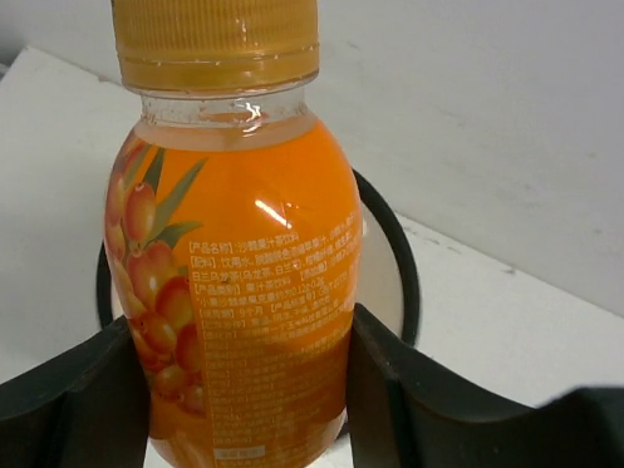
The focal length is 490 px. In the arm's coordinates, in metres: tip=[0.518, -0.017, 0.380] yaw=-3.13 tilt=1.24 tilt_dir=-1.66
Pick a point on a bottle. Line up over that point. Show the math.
Bottle: pixel (234, 211)
Spot straight below the gripper: (250, 312)
Error right in the image ≈ -0.018 m
Error up in the image ≈ 0.005 m
Image right, in the arm's axes = (cos(yaw), sin(yaw)) = (cos(-3.13), sin(-3.13)) = (-1.000, -0.012)
Image up, in the arm's axes = (-sin(yaw), cos(yaw)) = (0.012, -1.000)
Move = error right × image right + error up × image up = -0.018 × (-1.000, -0.012) + 0.005 × (0.012, -1.000) = (0.018, -0.005) m
New position = tip + move = (0.518, -0.017) + (0.018, -0.005) = (0.536, -0.022) m
Distance to move = √(0.018² + (-0.005)²) = 0.019 m
Lined up already (within 0.02 m)? 0.019 < 0.02, so yes
